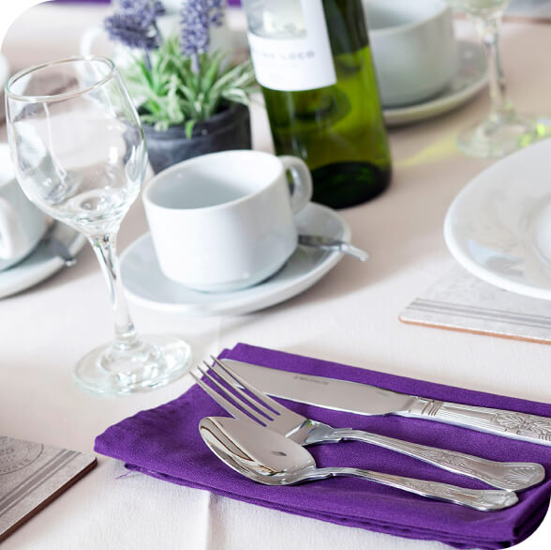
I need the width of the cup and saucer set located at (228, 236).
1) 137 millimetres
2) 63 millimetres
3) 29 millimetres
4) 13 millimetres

1

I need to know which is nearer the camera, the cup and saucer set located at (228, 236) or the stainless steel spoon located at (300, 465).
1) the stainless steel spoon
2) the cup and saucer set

1

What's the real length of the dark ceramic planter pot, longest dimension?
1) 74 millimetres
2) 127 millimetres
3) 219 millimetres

1

